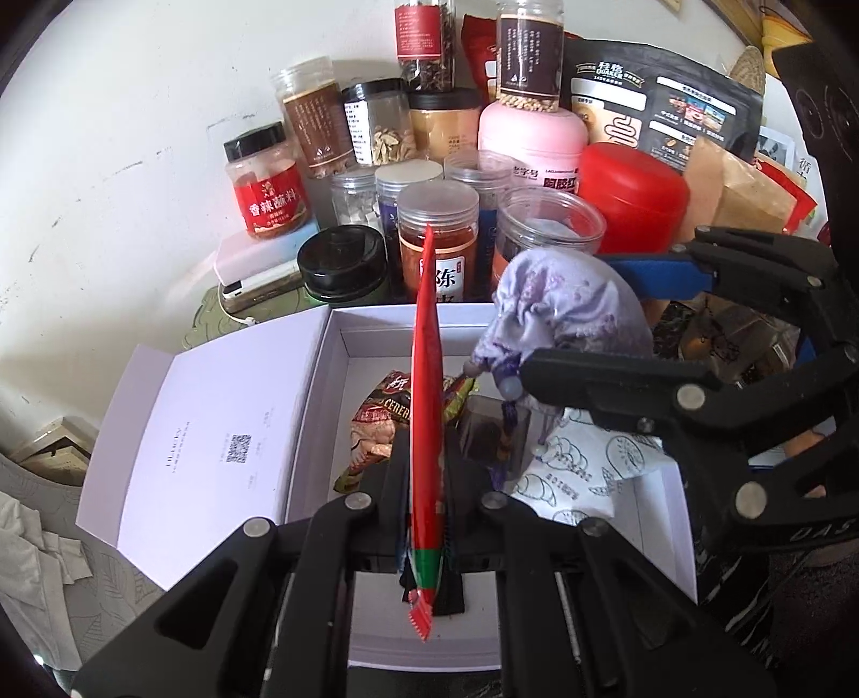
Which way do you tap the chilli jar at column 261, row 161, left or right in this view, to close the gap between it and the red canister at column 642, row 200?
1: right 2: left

1: right

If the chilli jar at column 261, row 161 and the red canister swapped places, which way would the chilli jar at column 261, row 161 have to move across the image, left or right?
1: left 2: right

2: right

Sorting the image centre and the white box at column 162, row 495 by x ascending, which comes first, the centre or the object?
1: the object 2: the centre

1: the object

